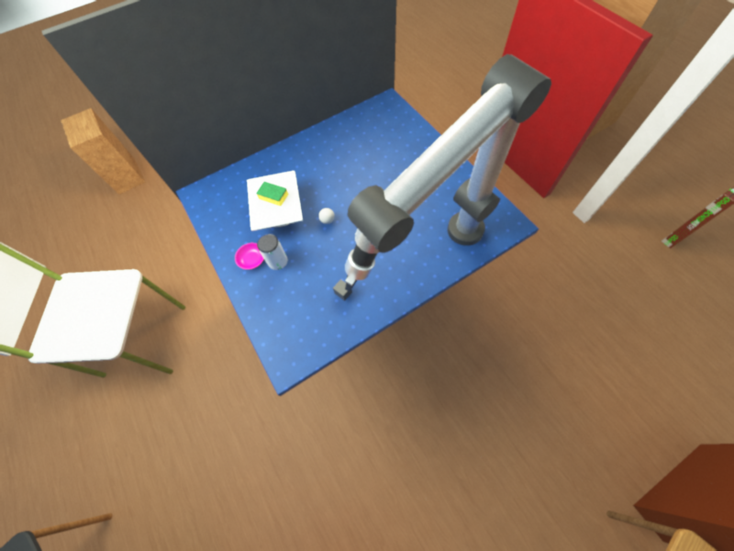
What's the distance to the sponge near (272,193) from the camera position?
118 cm
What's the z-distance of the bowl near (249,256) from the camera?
121 cm
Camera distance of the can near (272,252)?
108 cm
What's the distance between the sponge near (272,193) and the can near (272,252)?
22 cm
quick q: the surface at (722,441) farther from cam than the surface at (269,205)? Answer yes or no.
Yes
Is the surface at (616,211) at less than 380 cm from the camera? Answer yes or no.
Yes
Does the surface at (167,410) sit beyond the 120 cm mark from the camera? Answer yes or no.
Yes
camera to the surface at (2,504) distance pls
175 cm
